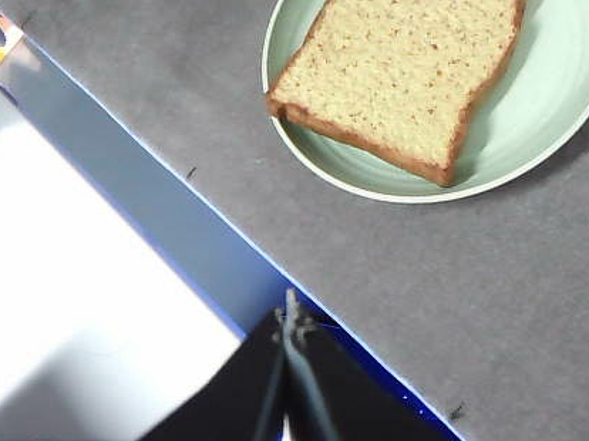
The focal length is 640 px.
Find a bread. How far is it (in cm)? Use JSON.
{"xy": [409, 43], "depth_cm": 35.7}
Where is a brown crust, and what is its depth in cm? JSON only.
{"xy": [443, 175], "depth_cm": 32.8}
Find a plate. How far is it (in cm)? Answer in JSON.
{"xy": [556, 76], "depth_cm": 34.5}
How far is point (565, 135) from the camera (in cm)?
32.2
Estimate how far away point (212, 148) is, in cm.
42.0
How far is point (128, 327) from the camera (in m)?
0.43
